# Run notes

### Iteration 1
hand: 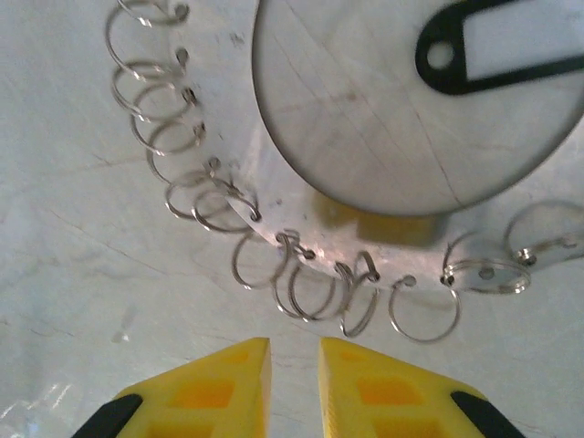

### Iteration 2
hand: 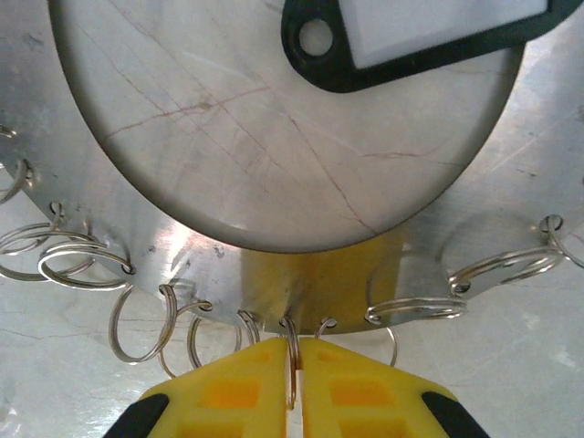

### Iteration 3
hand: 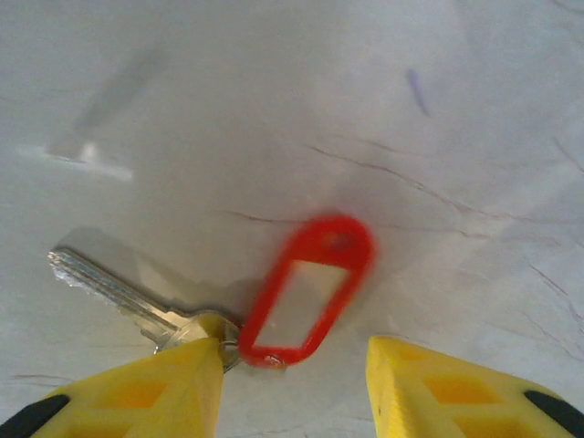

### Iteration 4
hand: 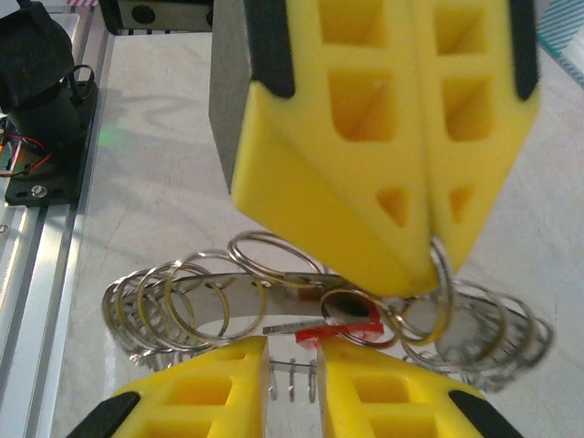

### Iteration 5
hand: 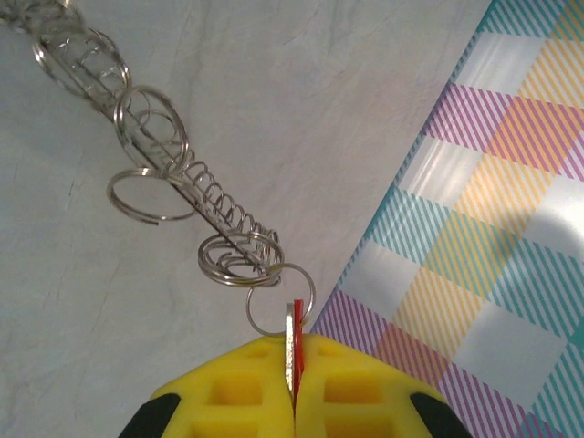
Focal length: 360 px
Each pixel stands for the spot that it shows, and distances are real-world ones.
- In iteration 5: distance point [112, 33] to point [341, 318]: 45.2 cm
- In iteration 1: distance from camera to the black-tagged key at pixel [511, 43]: 8.6 cm
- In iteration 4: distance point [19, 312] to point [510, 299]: 45.0 cm
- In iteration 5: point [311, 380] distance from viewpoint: 6.8 cm
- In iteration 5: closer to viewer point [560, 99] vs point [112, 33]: point [112, 33]
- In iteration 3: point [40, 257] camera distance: 7.8 cm
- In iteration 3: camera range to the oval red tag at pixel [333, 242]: 8.2 cm
